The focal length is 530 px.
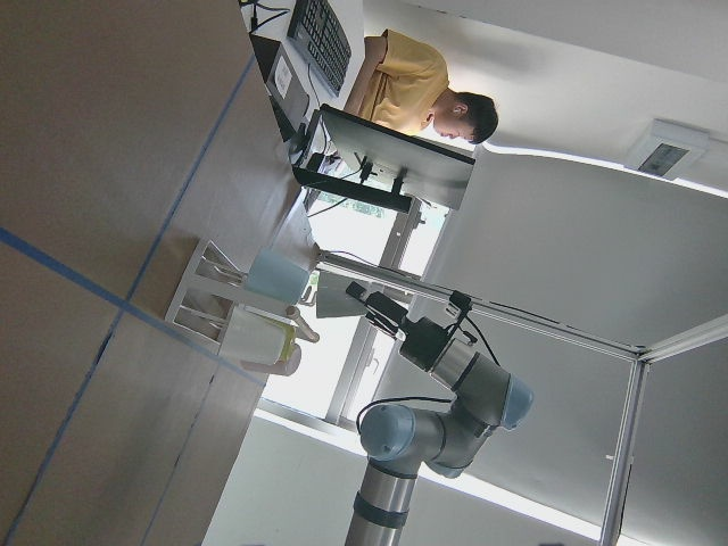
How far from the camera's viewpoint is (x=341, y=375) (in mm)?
2763

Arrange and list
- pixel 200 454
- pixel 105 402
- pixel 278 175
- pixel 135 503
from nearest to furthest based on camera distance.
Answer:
pixel 105 402
pixel 135 503
pixel 278 175
pixel 200 454

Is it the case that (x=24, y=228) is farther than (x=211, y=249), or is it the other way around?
(x=211, y=249)

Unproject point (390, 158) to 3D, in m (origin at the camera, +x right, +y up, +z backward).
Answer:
(0.056, 0.252, -1.134)

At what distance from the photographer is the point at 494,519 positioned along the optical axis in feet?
7.582

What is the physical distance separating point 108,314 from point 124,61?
0.278 meters

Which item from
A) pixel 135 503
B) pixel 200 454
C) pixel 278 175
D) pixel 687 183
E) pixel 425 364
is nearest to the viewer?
pixel 425 364

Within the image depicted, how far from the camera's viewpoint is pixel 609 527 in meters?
1.237

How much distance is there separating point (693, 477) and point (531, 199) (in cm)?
151.5

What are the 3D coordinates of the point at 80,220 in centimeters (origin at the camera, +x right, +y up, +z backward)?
(-27.8, 5.5, -51.6)

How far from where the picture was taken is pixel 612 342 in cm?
137.8

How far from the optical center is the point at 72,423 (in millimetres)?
607

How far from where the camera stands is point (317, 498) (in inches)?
93.71

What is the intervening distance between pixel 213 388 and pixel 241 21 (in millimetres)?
658

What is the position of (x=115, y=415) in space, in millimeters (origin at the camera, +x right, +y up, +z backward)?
(-327, -184, -695)

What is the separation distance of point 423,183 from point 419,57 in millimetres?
1100

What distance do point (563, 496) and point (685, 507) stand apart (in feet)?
1.788

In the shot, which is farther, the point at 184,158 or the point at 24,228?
the point at 184,158

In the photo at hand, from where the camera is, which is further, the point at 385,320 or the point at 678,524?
the point at 678,524

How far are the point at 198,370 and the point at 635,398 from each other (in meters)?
1.061

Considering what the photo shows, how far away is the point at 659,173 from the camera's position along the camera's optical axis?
258.1 cm

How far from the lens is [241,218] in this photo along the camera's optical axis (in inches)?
35.41

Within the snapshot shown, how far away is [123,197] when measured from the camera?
57.2cm
